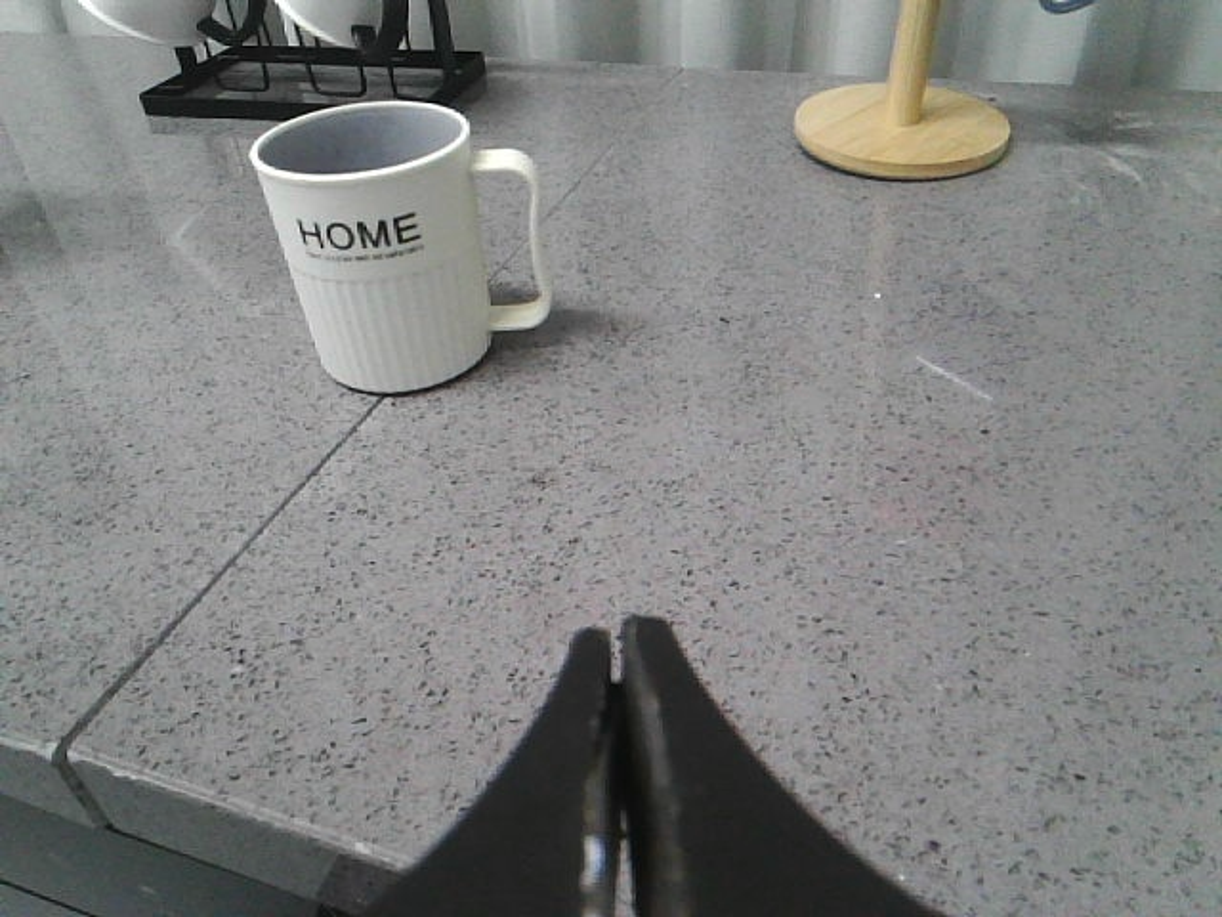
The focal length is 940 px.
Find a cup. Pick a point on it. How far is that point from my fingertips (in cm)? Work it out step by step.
Where the fingertips would meet: at (629, 694), depth ≈ 11.7 cm
Cup: at (367, 182), depth ≈ 33.0 cm
Ahead = object depth − fingertip depth = 33.0 − 11.7 = 21.3 cm
Right of the fingertips ≈ -8.6 cm
Down from the fingertips ≈ -12.1 cm
Distance = √(ahead² + right² + down²) = √(21.3² + (-8.6)² + (-12.1)²) = 26.0 cm
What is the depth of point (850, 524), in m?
0.320
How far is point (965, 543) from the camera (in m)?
0.311
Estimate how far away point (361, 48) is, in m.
0.602
